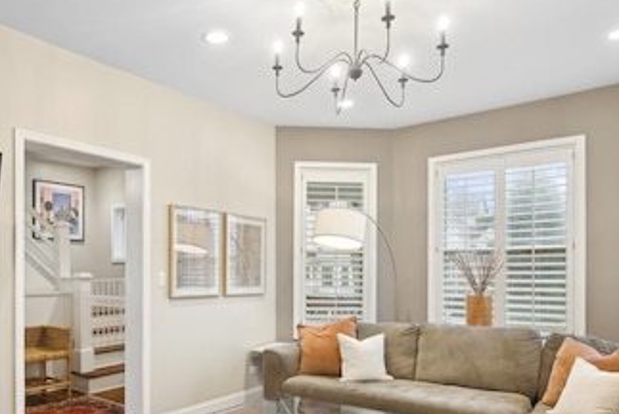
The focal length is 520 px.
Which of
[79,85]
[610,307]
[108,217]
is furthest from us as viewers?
[108,217]

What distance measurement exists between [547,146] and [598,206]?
2.04 ft

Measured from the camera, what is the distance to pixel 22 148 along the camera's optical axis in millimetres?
3017

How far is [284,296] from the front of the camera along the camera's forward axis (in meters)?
5.04

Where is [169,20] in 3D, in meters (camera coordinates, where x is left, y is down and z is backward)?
(0.82, -1.05, -3.06)

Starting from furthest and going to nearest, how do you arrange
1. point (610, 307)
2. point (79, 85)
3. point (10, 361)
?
1. point (610, 307)
2. point (79, 85)
3. point (10, 361)

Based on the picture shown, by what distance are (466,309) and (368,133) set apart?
2.00 meters

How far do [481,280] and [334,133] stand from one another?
6.39 ft

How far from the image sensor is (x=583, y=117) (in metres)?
4.56

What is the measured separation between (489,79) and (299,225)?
6.56 feet

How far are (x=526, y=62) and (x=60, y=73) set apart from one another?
3108 mm

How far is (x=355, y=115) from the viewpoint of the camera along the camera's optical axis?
499cm

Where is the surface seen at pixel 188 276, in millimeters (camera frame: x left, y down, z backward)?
(996, 576, -4115)

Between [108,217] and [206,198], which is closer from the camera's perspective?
[206,198]

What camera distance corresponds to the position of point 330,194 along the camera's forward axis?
205 inches

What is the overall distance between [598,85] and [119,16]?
3571mm

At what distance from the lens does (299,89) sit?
4.22 meters

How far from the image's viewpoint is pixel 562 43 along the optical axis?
144 inches

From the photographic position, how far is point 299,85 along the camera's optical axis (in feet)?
13.7

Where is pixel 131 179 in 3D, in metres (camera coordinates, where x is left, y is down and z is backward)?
(1.37, -0.20, -3.90)

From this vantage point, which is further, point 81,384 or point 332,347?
point 81,384

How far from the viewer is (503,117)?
4906 millimetres

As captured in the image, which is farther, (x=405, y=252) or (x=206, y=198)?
(x=405, y=252)
